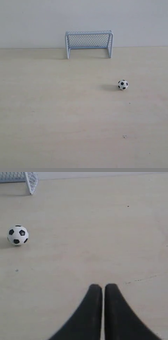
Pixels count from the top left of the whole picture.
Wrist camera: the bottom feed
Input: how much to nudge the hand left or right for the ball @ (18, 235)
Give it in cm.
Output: Left 14.8cm
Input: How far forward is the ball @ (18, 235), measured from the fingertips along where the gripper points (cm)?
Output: About 28.6cm
